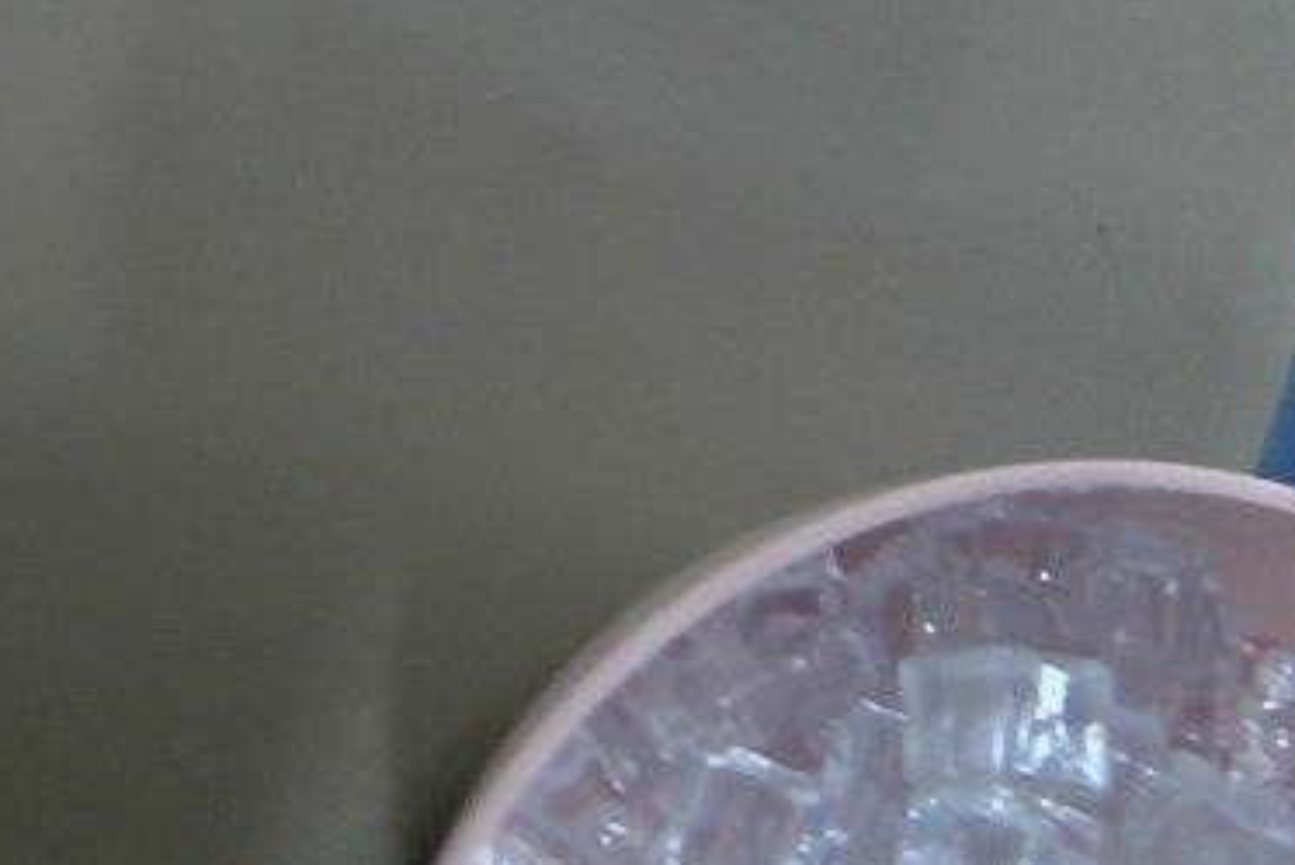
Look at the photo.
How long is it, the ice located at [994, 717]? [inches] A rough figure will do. 1 in
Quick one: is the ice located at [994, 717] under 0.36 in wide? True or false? false
